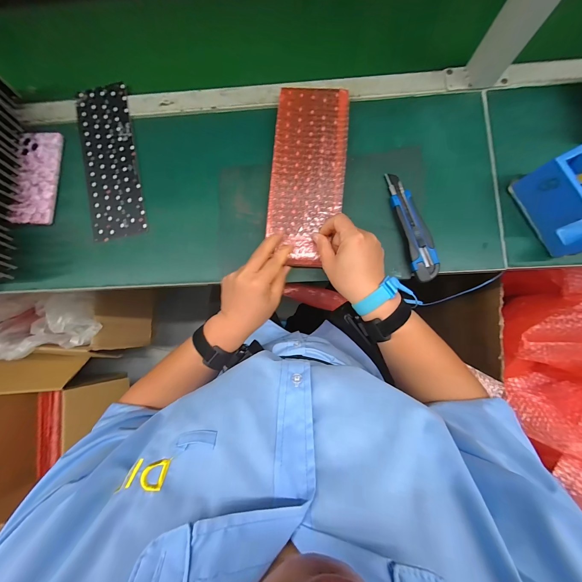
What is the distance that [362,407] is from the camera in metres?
0.243

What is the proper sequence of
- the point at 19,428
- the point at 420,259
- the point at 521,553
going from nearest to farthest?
the point at 521,553
the point at 420,259
the point at 19,428

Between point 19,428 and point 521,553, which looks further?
point 19,428

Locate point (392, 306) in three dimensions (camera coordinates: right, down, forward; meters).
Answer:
(0.132, 0.020, 0.340)

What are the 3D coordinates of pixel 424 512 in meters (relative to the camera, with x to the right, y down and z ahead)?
(0.092, 0.154, 0.181)

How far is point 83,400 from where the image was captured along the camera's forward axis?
0.874m

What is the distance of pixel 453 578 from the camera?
0.156m

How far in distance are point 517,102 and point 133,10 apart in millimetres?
838

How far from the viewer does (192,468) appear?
0.665ft

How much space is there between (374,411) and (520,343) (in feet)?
1.788

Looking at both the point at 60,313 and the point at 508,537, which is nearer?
the point at 508,537

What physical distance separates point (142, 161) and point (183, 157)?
71 mm

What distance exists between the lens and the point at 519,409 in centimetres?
51.6

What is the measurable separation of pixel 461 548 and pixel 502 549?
0.023m

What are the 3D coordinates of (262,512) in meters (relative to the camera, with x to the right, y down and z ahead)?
(-0.018, 0.138, 0.163)

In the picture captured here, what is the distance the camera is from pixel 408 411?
246 millimetres

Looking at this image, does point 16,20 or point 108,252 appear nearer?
point 108,252

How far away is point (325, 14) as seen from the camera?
694 millimetres

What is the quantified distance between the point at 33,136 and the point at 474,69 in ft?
2.446

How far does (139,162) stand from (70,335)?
27.74 inches

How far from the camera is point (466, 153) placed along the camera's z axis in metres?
0.415

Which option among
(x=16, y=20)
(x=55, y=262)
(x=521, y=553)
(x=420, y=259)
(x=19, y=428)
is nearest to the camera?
(x=521, y=553)

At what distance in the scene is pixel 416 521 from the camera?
0.177 meters
